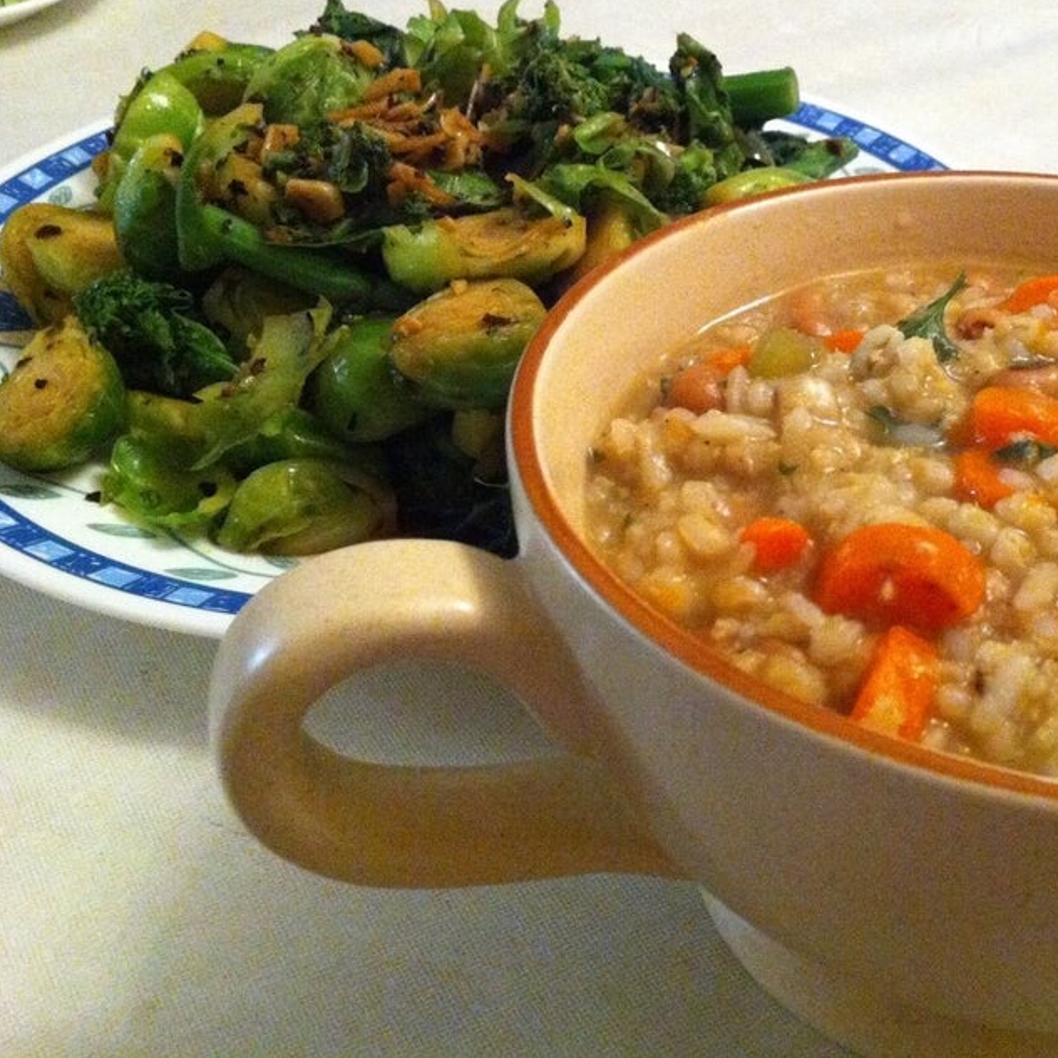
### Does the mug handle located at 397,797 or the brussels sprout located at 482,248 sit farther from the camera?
the brussels sprout

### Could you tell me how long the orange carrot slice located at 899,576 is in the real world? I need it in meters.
approximately 0.020 meters

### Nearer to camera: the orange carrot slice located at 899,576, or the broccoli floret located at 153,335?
the orange carrot slice

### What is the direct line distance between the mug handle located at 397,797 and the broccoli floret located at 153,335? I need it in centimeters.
approximately 14.6 centimeters

